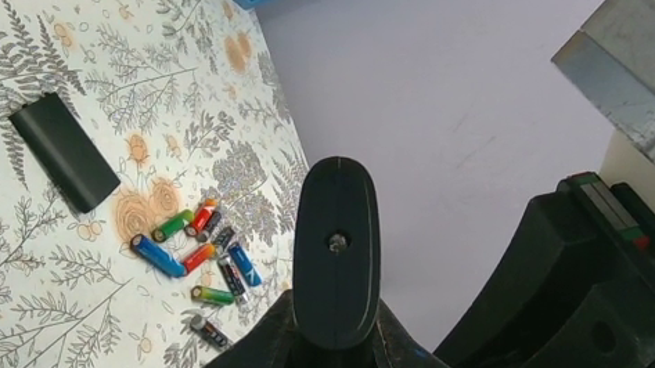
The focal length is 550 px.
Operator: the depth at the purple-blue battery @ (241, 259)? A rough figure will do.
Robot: around 45 centimeters
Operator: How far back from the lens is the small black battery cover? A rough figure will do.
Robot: around 29 centimeters
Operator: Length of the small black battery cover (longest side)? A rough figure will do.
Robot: around 6 centimeters
